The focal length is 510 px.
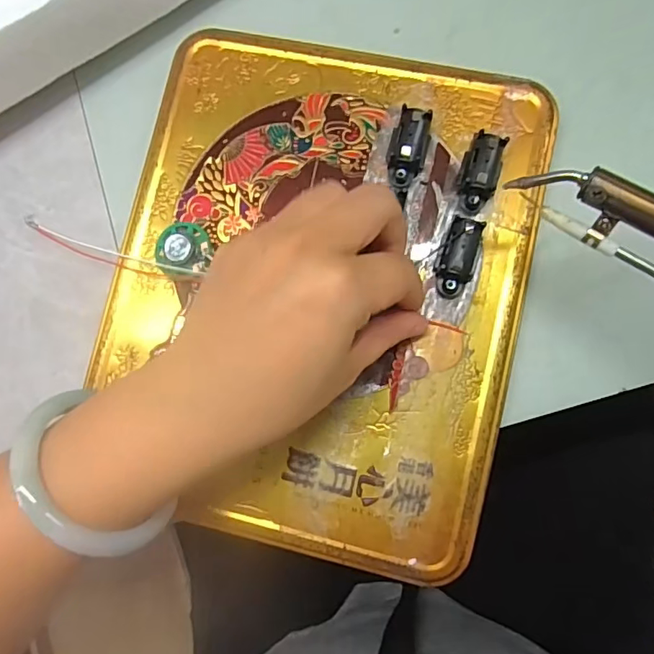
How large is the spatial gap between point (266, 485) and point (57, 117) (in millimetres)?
227

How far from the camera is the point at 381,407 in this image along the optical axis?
23.5 cm

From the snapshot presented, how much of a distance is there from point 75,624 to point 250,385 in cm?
79.4

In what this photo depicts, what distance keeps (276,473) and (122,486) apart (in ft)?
0.24

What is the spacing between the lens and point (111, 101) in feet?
0.91

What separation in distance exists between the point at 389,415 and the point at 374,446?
0.02 m

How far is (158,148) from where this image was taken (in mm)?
260

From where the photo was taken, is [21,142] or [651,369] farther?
[21,142]

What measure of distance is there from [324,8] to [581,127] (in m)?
0.15

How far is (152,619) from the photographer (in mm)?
772

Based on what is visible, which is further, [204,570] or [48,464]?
[204,570]

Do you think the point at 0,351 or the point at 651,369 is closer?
the point at 651,369

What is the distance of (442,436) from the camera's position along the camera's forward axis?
23.2cm

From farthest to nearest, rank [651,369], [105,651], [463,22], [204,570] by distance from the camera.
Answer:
1. [105,651]
2. [204,570]
3. [463,22]
4. [651,369]

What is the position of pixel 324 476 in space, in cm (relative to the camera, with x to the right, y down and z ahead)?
(-0.1, 6.8, 23.3)

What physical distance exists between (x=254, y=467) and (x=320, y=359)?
90mm

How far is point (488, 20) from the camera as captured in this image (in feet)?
0.87

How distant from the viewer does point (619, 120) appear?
25.5 cm

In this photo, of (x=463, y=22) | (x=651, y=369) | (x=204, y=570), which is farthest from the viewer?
(x=204, y=570)

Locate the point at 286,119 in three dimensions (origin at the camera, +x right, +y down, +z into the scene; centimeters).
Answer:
(-2.0, -10.3, 25.4)

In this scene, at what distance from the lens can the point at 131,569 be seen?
771 millimetres

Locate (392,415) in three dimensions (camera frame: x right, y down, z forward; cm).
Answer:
(3.0, 4.0, 23.4)

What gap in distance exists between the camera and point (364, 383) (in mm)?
237
